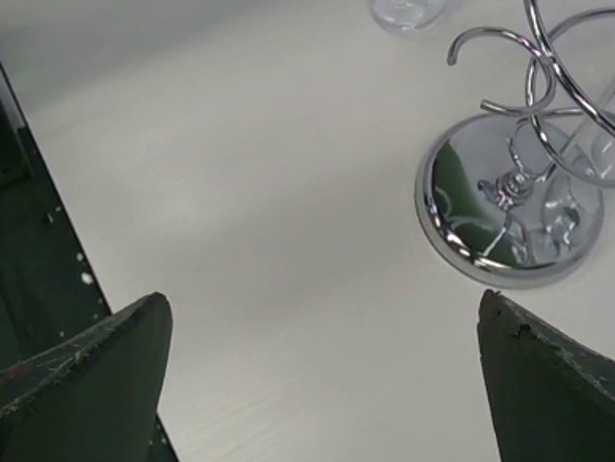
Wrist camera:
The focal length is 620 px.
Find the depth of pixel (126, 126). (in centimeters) Somewhere near 51.3 cm.
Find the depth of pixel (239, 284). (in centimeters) Somewhere near 46.3 cm.
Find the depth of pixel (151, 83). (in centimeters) Somewhere near 53.0 cm.
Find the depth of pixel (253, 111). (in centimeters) Somewhere near 52.0 cm.
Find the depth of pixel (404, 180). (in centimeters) Somewhere near 49.7 cm.
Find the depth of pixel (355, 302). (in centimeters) Somewhere near 45.8 cm.
